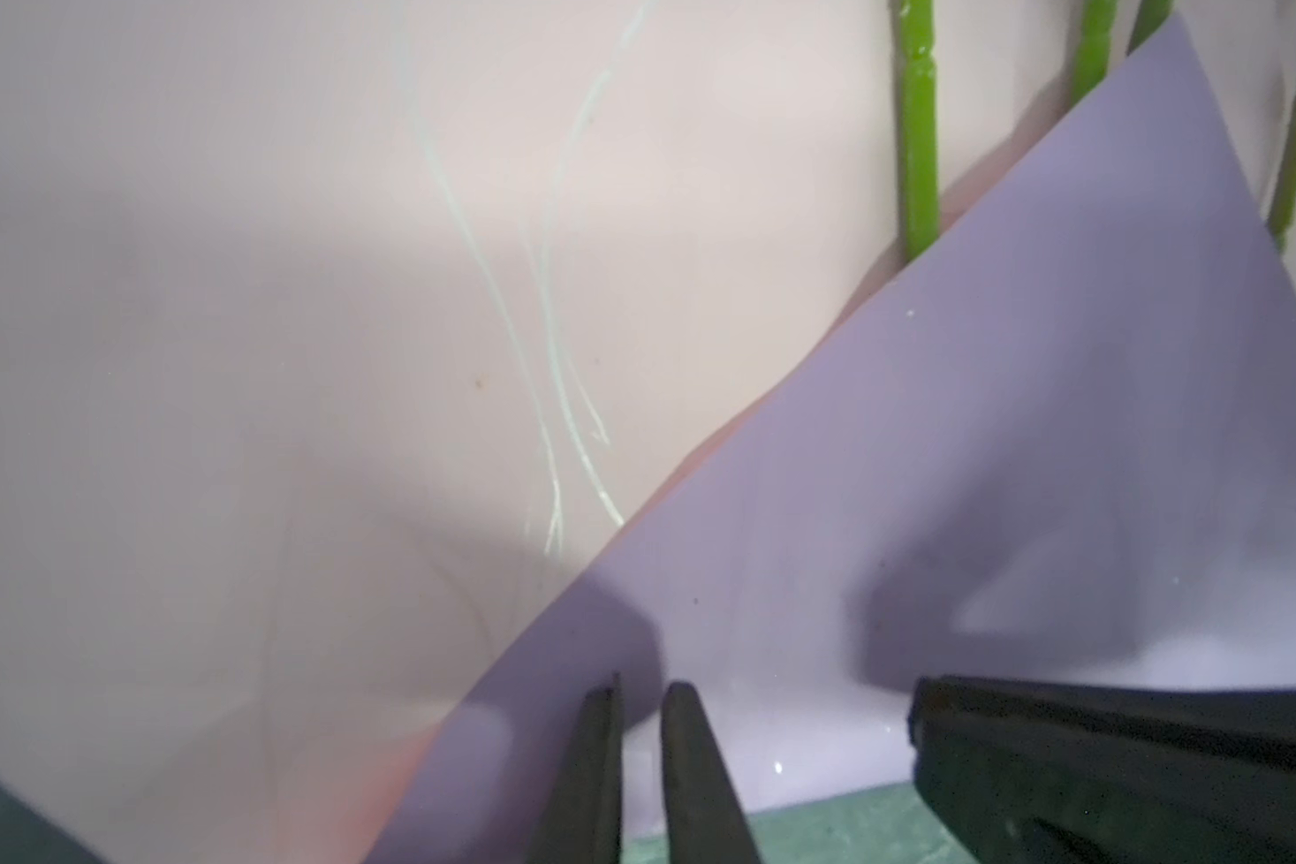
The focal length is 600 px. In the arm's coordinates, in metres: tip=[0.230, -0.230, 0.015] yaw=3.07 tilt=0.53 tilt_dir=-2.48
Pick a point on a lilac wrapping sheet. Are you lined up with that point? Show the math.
Lilac wrapping sheet: at (855, 549)
Where the gripper would land: (612, 713)
Offset right in the picture ≈ 0.048 m
Offset up in the picture ≈ 0.019 m
Picture right, in the arm's axes = (cos(yaw), sin(yaw)) = (cos(3.07), sin(3.07)) = (-0.997, 0.072)
Picture up, in the arm's axes = (-sin(yaw), cos(yaw)) = (-0.072, -0.997)
Move = offset right * picture right + offset up * picture up = 0.048 * (-0.997, 0.072) + 0.019 * (-0.072, -0.997) = (-0.049, -0.015) m
Goal = tip + move = (0.230, -0.230) + (-0.049, -0.015) = (0.181, -0.245) m
Length of the move = sqrt((-0.049)^2 + (-0.015)^2) = 0.051 m
Lined up (within 0.02 m)? 0.051 >= 0.02, so no
